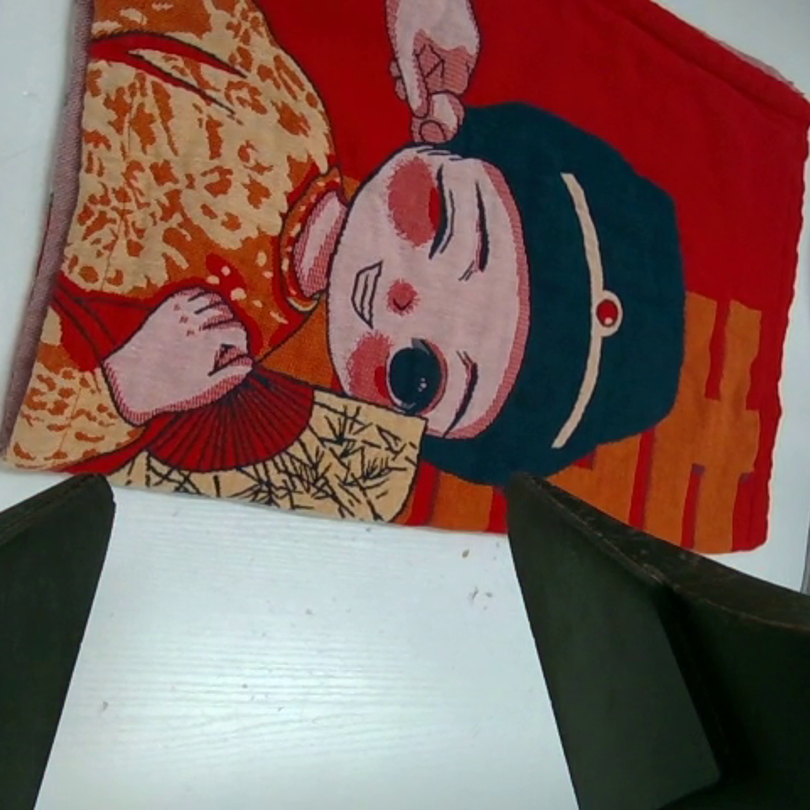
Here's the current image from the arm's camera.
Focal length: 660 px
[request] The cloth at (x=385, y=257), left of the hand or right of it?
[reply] right
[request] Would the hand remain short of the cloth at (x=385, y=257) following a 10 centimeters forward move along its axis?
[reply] yes
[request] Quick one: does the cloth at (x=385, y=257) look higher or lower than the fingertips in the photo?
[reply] higher
